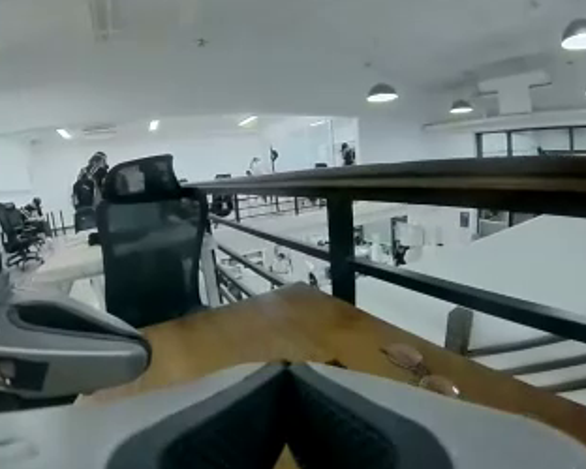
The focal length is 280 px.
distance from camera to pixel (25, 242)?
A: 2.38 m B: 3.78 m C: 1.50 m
B
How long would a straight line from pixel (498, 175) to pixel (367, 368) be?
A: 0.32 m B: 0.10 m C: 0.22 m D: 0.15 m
A
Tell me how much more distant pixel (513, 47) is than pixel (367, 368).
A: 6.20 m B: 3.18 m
B
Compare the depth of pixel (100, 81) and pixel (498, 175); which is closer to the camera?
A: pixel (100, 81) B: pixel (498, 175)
B
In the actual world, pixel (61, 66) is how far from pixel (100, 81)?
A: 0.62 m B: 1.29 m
A
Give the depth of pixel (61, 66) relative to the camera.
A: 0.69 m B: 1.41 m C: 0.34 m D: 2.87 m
D
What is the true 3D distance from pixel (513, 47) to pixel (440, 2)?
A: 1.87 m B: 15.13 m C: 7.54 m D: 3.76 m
A
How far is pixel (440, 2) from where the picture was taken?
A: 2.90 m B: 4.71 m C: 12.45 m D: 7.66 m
A
